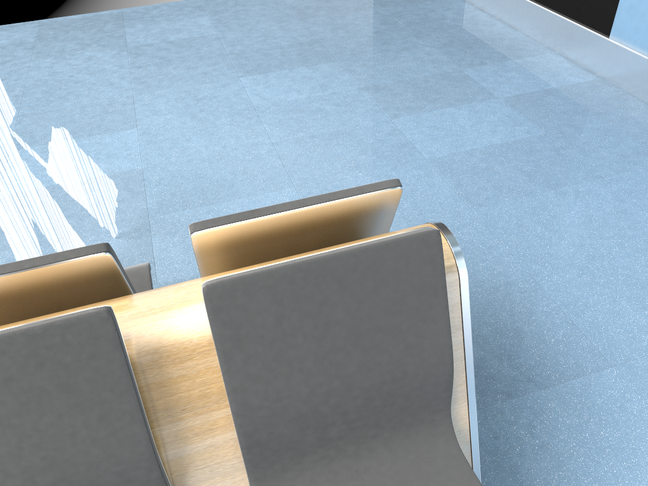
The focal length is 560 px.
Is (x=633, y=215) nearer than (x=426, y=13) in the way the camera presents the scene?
Yes

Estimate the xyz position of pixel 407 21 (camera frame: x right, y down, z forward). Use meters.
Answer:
(0.71, -1.87, 4.73)

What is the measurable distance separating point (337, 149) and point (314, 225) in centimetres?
191

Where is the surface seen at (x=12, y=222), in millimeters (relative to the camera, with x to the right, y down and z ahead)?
(-1087, -72, 1962)

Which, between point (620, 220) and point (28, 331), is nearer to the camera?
point (28, 331)

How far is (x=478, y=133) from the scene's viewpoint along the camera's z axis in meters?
3.22

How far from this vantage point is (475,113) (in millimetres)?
3408

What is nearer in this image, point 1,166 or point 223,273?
point 223,273

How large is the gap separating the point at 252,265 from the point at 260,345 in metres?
0.23

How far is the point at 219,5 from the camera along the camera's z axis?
17.4 ft

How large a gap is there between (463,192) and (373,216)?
155 cm

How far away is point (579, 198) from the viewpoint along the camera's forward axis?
8.85 ft

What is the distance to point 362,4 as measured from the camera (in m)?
5.12

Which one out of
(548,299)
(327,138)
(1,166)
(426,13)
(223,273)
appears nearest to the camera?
(223,273)

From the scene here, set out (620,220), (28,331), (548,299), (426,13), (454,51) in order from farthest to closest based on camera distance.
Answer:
(426,13)
(454,51)
(620,220)
(548,299)
(28,331)

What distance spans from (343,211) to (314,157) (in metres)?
1.85

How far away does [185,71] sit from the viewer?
412cm

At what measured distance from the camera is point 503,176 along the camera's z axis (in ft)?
9.41

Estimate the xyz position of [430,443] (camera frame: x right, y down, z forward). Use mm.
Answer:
(251, 471, 1319)

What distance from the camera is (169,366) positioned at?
114 cm

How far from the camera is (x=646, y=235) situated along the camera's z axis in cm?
247

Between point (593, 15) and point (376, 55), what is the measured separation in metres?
1.63

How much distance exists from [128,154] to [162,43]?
1784 mm
